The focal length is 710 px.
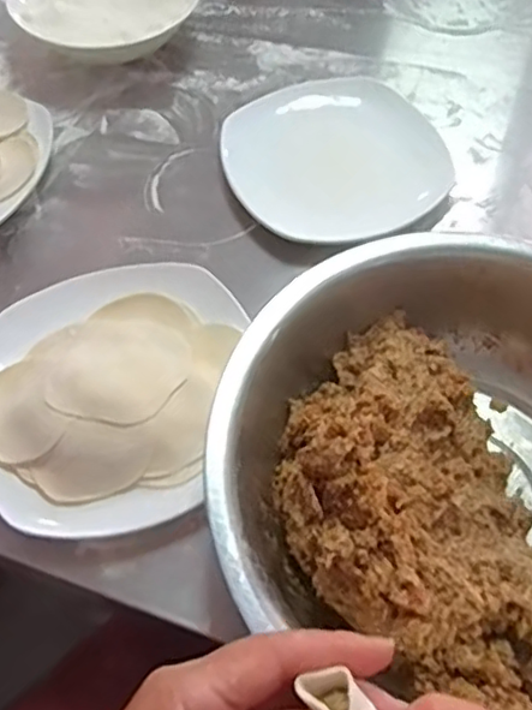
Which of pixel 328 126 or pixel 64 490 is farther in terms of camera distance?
pixel 328 126

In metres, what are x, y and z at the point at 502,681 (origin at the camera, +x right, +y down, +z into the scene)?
(0.116, 0.157, 0.361)

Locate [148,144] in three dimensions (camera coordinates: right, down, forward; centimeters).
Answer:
(-10.0, -18.0, 59.1)

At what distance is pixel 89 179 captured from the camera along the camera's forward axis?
57.4 cm

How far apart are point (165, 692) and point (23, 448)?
208 mm

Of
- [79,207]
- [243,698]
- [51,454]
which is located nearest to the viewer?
[243,698]

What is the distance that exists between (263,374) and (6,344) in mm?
184

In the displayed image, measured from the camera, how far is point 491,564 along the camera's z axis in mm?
384

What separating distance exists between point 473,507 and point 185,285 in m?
0.239

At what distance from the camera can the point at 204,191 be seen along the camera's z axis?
56.1 centimetres

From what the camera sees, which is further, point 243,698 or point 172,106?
point 172,106

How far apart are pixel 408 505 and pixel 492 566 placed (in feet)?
0.183

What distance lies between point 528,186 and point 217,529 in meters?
0.381

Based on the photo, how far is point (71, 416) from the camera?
42.8 cm

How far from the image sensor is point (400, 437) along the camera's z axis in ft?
1.282

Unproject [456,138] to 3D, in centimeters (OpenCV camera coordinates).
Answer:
(16.5, -18.7, 58.4)

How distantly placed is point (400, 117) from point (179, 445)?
336 mm

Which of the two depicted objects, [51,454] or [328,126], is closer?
[51,454]

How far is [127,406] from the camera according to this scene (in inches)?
16.99

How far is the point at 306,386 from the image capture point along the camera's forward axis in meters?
0.443

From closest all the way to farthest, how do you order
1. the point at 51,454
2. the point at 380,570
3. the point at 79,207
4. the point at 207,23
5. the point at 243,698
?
the point at 243,698 < the point at 380,570 < the point at 51,454 < the point at 79,207 < the point at 207,23

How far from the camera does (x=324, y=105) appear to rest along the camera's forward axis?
1.899 ft

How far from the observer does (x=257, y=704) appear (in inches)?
10.70
